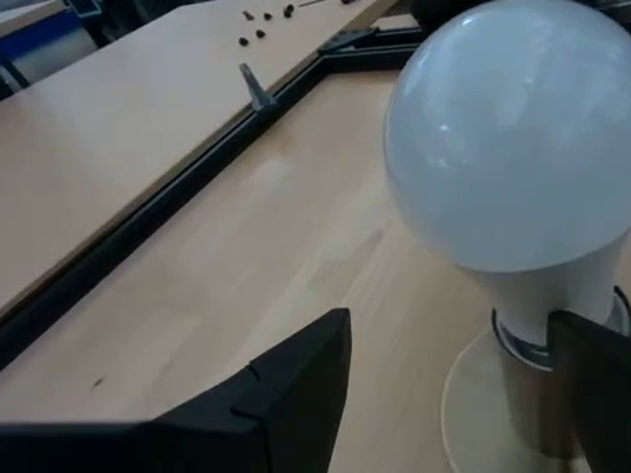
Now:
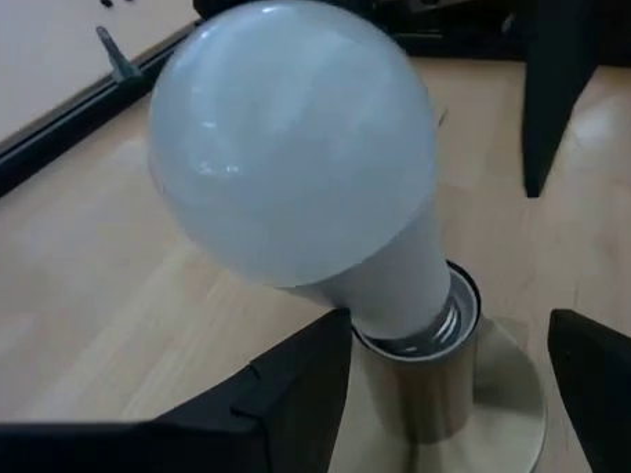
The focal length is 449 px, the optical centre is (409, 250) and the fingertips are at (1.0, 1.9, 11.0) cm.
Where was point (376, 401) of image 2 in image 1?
[513, 413]
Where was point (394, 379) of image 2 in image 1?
[533, 389]
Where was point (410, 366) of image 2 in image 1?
[548, 376]
